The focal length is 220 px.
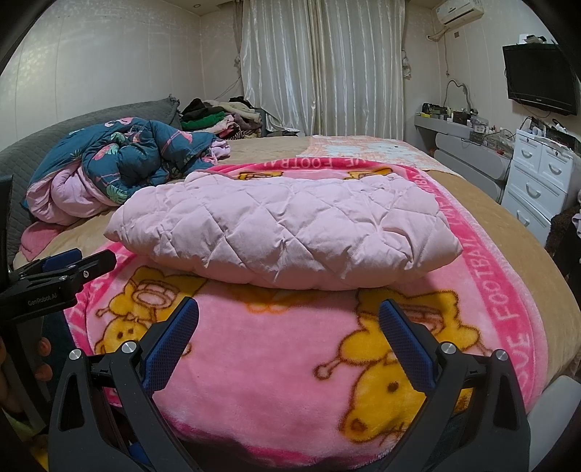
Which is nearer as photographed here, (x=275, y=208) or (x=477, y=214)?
(x=275, y=208)

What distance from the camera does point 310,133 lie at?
8.526ft

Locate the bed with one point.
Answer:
(490, 203)

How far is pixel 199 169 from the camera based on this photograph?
940 mm

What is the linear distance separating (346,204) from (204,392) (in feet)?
0.98

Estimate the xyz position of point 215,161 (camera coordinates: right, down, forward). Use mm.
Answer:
(-380, -398, 1062)

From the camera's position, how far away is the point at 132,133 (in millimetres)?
856

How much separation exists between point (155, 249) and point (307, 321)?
0.794 feet

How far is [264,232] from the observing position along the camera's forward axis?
276 mm

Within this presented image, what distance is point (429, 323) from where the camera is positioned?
0.732 feet

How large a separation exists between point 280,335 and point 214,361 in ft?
0.28

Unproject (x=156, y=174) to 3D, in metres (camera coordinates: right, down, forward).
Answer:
(-0.625, -0.300, 0.889)

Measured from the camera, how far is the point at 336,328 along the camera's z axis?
0.24 metres

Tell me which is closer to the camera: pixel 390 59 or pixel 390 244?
pixel 390 244

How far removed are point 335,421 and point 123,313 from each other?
0.34 meters

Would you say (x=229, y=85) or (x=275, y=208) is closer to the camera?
(x=275, y=208)

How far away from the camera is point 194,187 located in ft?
1.48

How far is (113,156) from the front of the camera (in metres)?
0.70
